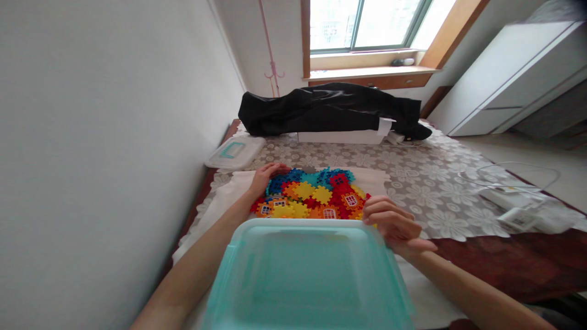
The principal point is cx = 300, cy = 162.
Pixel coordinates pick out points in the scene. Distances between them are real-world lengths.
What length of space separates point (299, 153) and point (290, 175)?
189mm

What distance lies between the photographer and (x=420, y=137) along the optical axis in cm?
57.9

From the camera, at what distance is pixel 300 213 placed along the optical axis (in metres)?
0.351

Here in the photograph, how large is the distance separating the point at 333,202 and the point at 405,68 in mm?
2360

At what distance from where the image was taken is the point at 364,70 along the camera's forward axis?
1760 mm

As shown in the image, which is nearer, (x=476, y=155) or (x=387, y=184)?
(x=387, y=184)

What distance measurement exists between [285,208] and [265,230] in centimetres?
8.4

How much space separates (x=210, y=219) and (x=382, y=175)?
1.717 ft

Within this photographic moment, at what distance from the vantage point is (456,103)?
5.995 feet

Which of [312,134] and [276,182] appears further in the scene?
[312,134]

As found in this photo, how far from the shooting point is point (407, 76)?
1673mm

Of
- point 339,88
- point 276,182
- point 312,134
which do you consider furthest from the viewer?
point 312,134

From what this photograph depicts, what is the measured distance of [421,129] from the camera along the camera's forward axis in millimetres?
566

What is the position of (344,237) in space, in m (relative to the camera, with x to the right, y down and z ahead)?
(0.099, 0.225, 0.328)

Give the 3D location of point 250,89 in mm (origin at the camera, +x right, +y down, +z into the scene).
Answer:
(-490, -942, 1406)

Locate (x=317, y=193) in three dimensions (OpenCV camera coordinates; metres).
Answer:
(0.043, 0.107, 0.372)

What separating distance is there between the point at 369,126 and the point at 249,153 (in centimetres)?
46.9

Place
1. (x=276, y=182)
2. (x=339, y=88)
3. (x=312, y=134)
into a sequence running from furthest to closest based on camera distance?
(x=312, y=134), (x=339, y=88), (x=276, y=182)

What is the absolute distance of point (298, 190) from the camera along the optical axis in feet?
1.249

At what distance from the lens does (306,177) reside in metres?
0.419

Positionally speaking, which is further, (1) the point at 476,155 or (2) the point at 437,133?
(2) the point at 437,133

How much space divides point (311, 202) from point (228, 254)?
20.9cm

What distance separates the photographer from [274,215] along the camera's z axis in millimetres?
348
